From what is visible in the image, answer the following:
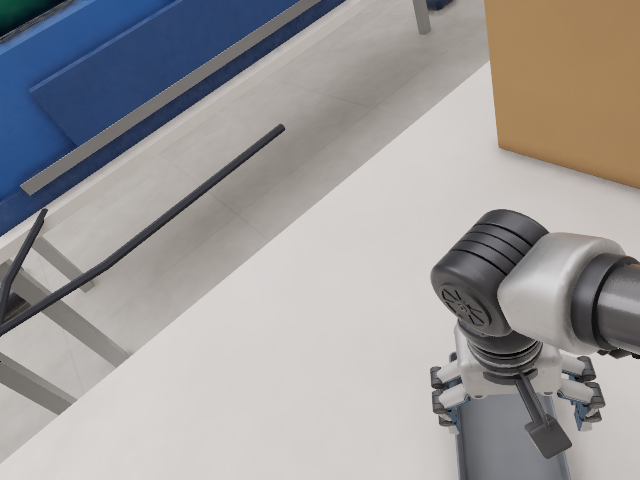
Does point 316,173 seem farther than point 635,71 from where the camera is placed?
Yes

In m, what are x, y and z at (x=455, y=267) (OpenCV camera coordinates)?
(0.094, 0.019, 0.311)

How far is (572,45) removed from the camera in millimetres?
769

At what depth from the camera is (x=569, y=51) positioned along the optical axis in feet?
2.559

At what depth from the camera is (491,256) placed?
1.007 feet

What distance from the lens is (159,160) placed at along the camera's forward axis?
3.726 m

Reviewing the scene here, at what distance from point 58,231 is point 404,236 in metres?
3.350

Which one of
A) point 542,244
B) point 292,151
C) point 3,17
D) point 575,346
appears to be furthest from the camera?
point 292,151

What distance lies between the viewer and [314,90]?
3.602 m

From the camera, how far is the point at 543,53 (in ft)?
2.691

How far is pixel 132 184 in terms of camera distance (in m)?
3.596

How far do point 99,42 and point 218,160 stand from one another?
1.681 m

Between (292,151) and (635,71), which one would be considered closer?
(635,71)

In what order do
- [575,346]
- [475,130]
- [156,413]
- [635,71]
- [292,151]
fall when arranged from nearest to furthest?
[575,346] < [635,71] < [156,413] < [475,130] < [292,151]

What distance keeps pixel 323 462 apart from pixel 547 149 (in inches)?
30.40

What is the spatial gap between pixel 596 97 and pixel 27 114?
1800mm

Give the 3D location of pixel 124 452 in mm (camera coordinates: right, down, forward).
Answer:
(-376, 409, 861)

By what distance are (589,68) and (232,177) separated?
258.7 cm

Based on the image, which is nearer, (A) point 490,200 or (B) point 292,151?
(A) point 490,200

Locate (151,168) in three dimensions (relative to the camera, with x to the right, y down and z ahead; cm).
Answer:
(-138.5, -58.8, 367.5)

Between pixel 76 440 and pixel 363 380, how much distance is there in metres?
0.616

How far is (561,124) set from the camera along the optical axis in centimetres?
89.1

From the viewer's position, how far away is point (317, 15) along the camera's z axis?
7.026 feet
